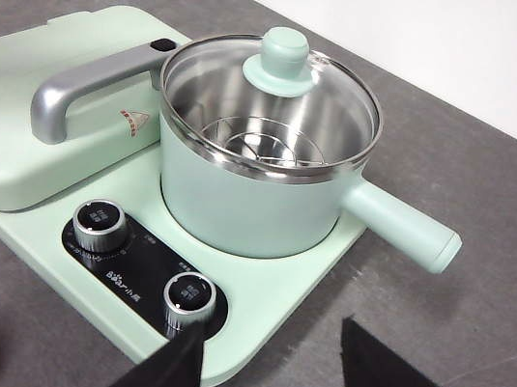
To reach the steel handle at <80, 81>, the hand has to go left.
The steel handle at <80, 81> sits 0.304 m from the camera.
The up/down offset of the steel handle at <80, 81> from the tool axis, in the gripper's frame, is 0.059 m up.
